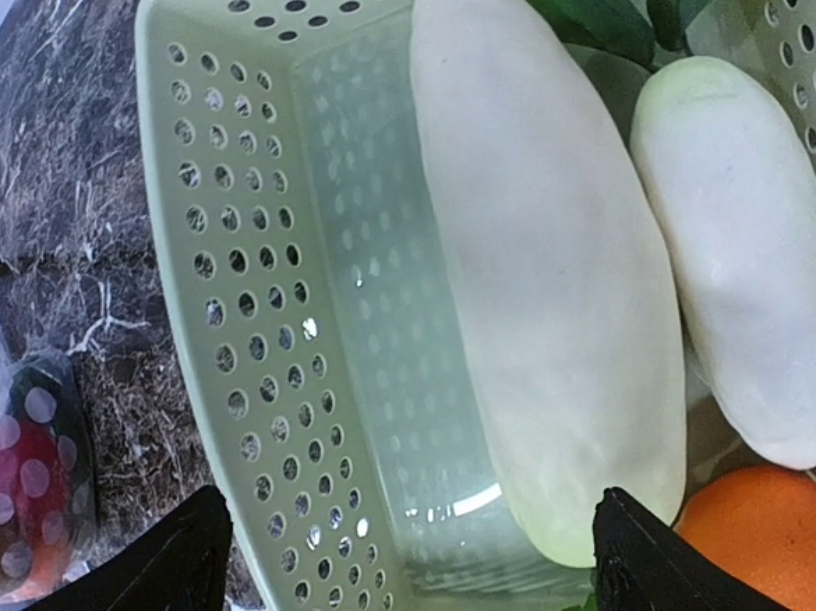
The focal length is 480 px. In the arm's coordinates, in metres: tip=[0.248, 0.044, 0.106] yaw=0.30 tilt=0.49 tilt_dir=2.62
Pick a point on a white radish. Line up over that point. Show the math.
White radish: pixel (558, 261)
Going straight down, the gripper lands at: (495, 389)
Gap right in the image ≈ 0.025 m
Gap up in the image ≈ 0.054 m
Image right, in the arm's axes = (cos(yaw), sin(yaw)) = (cos(0.30), sin(0.30)) = (0.955, 0.296)
Image up, in the arm's axes = (-sin(yaw), cos(yaw)) = (-0.296, 0.955)
Move = gap right × image right + gap up × image up = 0.025 × (0.955, 0.296) + 0.054 × (-0.296, 0.955) = (0.008, 0.059) m
Target = tip + move = (0.248, 0.044) + (0.008, 0.059) = (0.256, 0.103) m
Length of the move = √(0.008² + 0.059²) = 0.060 m
Lined up to begin with (within 0.02 m)? 0.060 ≥ 0.02, so no
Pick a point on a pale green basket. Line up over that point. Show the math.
Pale green basket: pixel (310, 307)
Going straight down, the gripper lands at: (495, 389)
Gap right in the image ≈ -0.070 m
Gap up in the image ≈ 0.032 m
Image right, in the arm's axes = (cos(yaw), sin(yaw)) = (cos(0.30), sin(0.30)) = (0.955, 0.296)
Image up, in the arm's axes = (-sin(yaw), cos(yaw)) = (-0.296, 0.955)
Move = gap right × image right + gap up × image up = -0.070 × (0.955, 0.296) + 0.032 × (-0.296, 0.955) = (-0.076, 0.010) m
Target = tip + move = (0.248, 0.044) + (-0.076, 0.010) = (0.172, 0.054) m
Length of the move = √((-0.076)² + 0.010²) = 0.077 m
Lined up to begin with (within 0.02 m)? 0.077 ≥ 0.02, so no
